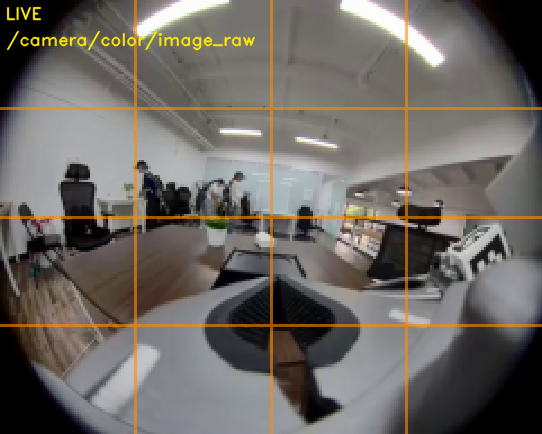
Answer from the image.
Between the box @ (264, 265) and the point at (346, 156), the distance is 5.10 m.
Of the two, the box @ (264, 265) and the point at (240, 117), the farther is the point at (240, 117).
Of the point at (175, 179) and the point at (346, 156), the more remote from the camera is the point at (346, 156).
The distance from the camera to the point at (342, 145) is 3.86 m.
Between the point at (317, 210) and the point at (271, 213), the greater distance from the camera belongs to the point at (317, 210).
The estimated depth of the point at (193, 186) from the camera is 3.77 m.
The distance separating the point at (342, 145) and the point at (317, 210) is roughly 2.55 m.
